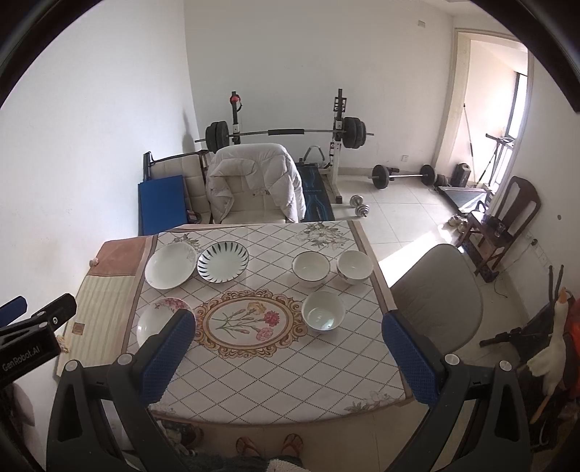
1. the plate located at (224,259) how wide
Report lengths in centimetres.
18 cm
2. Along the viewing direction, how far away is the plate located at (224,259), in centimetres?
75 cm
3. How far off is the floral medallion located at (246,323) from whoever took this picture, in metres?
0.59 m
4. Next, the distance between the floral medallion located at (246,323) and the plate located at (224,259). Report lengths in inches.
10 in
